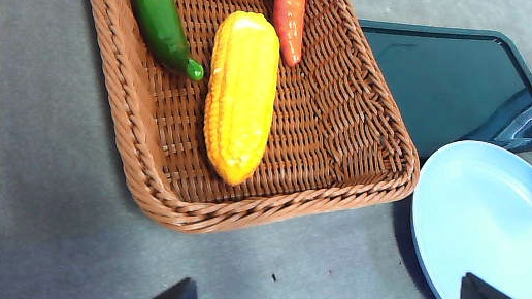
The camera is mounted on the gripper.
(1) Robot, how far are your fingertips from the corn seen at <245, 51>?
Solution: 23.6 cm
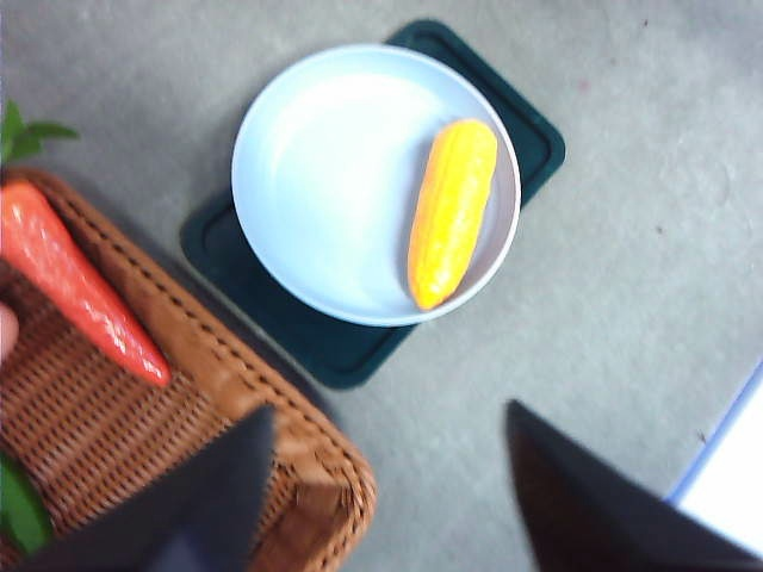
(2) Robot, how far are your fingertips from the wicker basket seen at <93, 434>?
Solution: 28.5 cm
